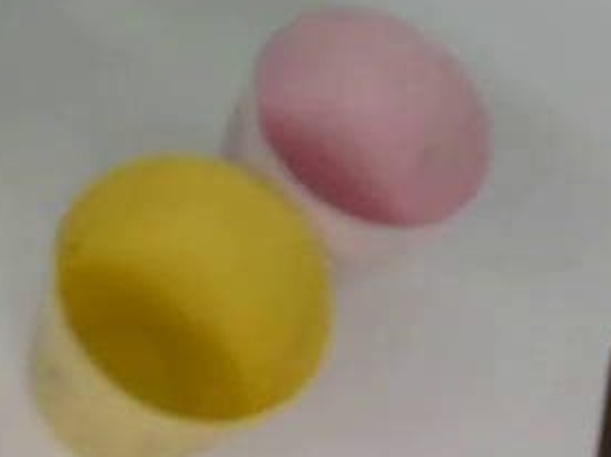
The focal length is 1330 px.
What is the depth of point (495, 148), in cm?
51.4
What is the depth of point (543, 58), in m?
0.545
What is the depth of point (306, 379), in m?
0.339
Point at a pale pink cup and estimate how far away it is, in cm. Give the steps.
Position in the image: (357, 119)
Edges: (272, 36), (443, 217)
Size in the image = sqrt((443 - 272)^2 + (217 - 36)^2) = 249 px
Real size ≈ 7.6 cm
Depth = focal length * real size / size in the image = 1330 * 7.6 / 249 = 40.6 cm
